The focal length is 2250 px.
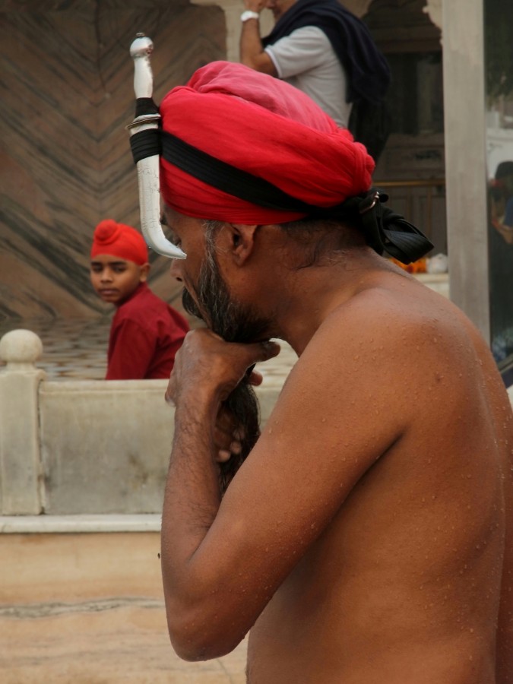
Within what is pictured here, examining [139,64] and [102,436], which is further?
[102,436]

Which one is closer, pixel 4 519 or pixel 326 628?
pixel 326 628

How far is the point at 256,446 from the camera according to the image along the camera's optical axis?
10.7 feet

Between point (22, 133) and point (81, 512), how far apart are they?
12467mm

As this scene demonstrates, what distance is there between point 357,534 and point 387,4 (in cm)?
2276

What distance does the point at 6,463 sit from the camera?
9906 mm

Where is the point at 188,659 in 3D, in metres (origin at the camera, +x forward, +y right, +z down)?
(3.44, -0.10, 0.48)

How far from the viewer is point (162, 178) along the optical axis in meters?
3.65

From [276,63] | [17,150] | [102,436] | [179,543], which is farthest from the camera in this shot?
[17,150]

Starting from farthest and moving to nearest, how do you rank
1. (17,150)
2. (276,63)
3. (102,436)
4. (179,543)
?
(17,150) > (276,63) > (102,436) > (179,543)

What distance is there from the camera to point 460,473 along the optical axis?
3.25 m

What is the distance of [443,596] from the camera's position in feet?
10.8

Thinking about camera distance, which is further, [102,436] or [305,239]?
[102,436]

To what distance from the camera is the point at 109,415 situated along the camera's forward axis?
32.0 feet

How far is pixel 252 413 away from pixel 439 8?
13.3 meters

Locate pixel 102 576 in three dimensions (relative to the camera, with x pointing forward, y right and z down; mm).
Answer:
(9852, -674, 1024)

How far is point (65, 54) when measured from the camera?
22.0 meters

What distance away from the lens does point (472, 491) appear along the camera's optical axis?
10.8 feet

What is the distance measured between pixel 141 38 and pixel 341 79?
885 cm

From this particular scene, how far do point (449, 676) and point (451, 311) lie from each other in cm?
54

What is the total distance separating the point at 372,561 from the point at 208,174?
0.66 meters

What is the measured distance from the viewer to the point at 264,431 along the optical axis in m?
3.32

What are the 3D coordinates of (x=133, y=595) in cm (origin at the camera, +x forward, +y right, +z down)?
(975, -53, 110)
